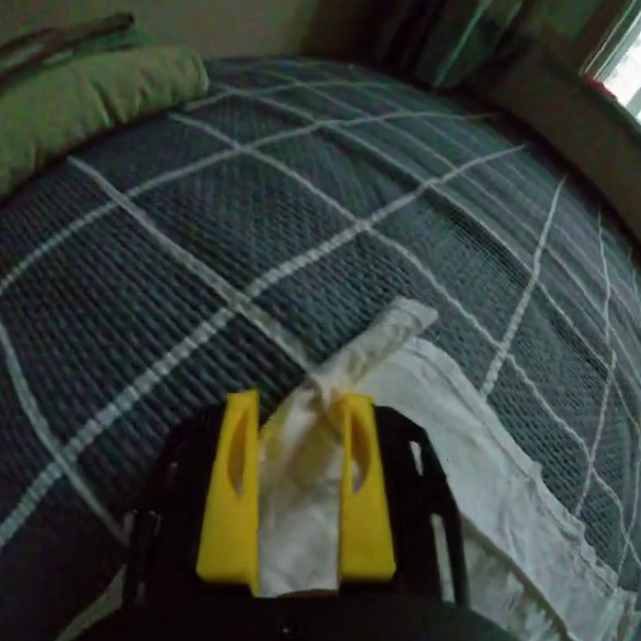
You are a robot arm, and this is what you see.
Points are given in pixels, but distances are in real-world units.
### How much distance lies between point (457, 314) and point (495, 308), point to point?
0.070 m

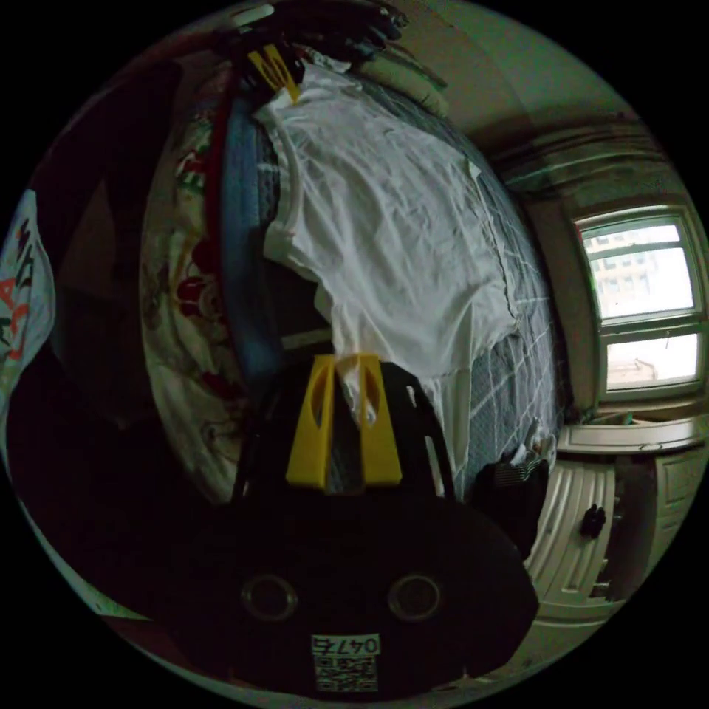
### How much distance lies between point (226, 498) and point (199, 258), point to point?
0.211 m

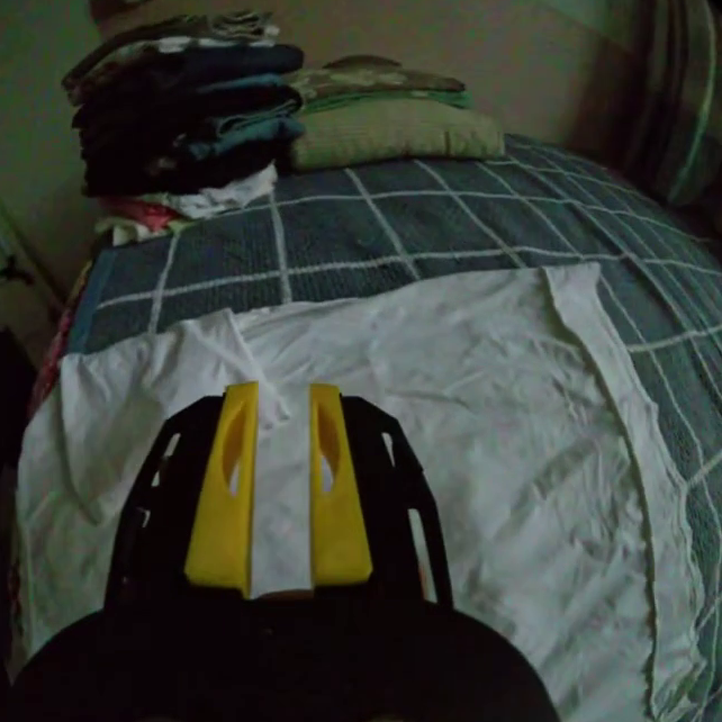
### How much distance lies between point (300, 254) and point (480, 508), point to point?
0.364 m

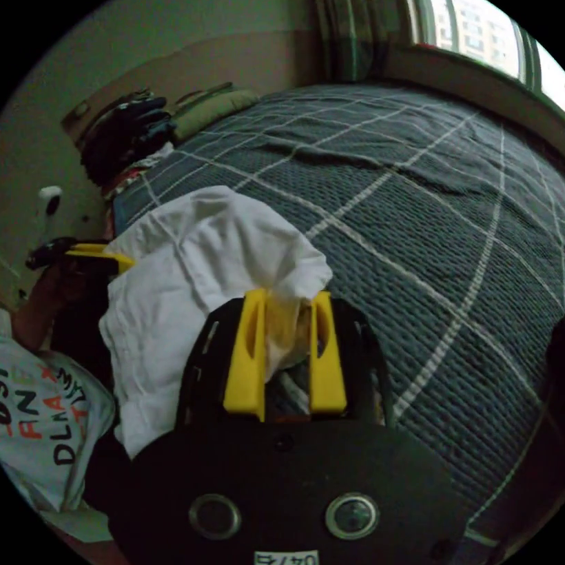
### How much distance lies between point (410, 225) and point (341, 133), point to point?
0.339 m

